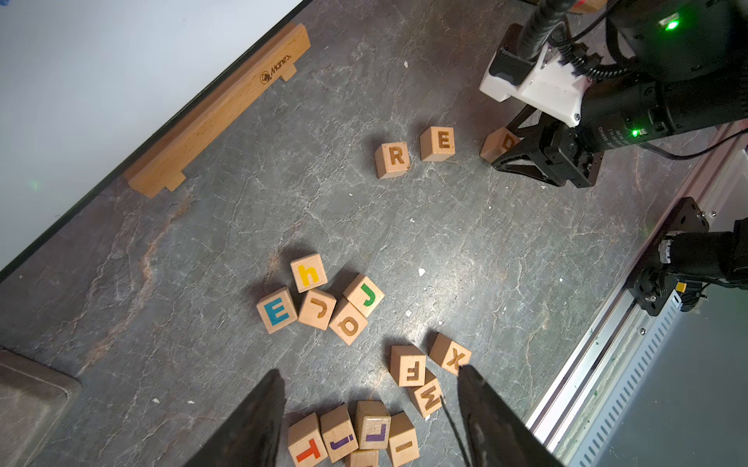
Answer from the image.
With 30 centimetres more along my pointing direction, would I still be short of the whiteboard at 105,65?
No

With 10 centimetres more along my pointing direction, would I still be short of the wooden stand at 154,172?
Yes

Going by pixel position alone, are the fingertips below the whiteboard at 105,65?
Yes

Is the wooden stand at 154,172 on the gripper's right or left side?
Left

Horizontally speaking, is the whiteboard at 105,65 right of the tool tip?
No

